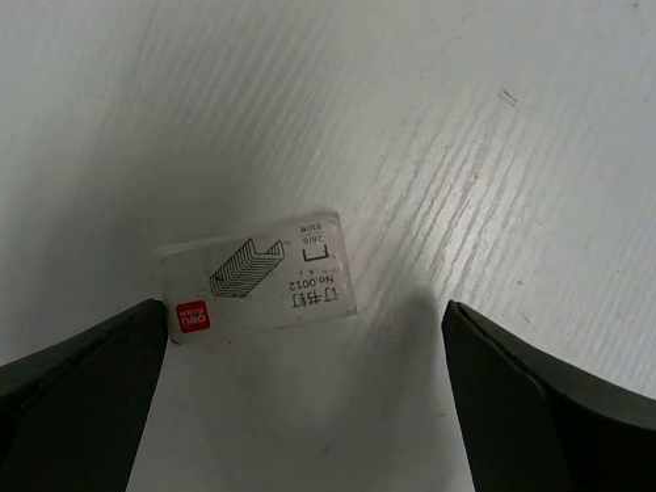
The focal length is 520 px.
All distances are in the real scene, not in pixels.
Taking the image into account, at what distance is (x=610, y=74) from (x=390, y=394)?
0.396 feet

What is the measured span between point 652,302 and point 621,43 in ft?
0.267

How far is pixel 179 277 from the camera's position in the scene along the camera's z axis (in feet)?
0.469

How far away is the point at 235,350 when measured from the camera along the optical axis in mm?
160

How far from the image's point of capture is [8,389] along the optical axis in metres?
0.082

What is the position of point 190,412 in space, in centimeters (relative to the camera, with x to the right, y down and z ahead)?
(-4.3, 5.2, 16.0)

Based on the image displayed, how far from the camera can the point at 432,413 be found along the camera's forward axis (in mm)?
162

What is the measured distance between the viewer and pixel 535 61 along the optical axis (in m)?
0.158

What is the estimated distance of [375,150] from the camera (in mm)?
158

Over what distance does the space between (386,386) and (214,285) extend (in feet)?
0.206

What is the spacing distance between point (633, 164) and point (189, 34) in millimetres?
142

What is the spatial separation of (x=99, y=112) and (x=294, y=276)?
0.078 metres

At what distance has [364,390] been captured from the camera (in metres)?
0.161

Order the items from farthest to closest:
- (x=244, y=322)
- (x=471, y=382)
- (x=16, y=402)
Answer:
(x=244, y=322) > (x=471, y=382) > (x=16, y=402)

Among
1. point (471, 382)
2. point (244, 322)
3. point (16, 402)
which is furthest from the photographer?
point (244, 322)

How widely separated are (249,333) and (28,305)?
72 millimetres

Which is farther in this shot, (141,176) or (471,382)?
(141,176)

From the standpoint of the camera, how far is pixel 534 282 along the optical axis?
161mm

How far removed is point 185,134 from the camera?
0.513 feet

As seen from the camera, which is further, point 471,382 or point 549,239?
point 549,239

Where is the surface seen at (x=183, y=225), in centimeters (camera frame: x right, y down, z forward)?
(-4.4, -0.6, 15.7)

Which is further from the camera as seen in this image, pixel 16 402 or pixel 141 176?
pixel 141 176

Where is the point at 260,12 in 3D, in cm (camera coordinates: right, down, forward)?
(-2.0, -7.0, 15.5)
